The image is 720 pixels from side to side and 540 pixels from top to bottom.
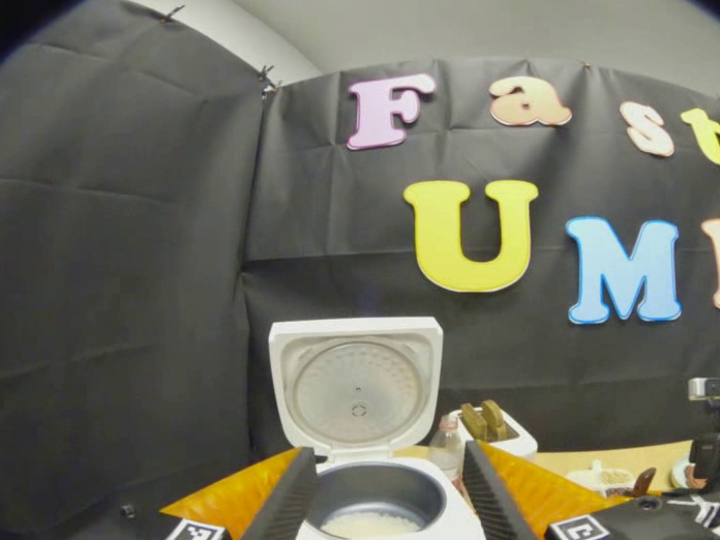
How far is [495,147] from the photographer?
87.5cm

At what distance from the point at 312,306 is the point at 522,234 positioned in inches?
25.60

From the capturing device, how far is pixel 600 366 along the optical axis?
0.695 m

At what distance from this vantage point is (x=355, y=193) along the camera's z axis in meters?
1.001

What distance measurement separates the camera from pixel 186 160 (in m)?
0.851

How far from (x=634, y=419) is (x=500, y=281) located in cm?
65.4

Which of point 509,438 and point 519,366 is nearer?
point 509,438

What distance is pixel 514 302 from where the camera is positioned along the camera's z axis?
80.6 centimetres

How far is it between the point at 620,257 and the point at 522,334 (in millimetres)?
383

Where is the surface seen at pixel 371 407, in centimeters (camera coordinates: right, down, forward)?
(1.7, 25.9, 50.7)

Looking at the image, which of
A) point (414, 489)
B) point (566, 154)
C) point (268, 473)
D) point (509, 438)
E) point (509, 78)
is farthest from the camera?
point (509, 78)

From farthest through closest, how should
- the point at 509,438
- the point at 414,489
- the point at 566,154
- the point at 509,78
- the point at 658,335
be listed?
1. the point at 509,78
2. the point at 566,154
3. the point at 658,335
4. the point at 509,438
5. the point at 414,489

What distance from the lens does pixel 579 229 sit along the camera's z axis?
2.473 feet

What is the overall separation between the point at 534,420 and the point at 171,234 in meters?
1.172

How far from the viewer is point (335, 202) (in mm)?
1018

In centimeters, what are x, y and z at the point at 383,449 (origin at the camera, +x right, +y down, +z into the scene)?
(3.7, 36.3, 51.0)

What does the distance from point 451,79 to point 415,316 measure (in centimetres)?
95.4

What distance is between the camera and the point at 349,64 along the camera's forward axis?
2.638m

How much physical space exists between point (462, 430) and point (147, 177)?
102.5cm

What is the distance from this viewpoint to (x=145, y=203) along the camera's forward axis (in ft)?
2.361

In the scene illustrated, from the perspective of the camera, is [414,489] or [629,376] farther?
[629,376]

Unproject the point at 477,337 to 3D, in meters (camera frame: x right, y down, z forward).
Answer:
(0.315, 0.203, 0.829)

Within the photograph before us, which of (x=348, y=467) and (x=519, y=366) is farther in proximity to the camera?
(x=519, y=366)
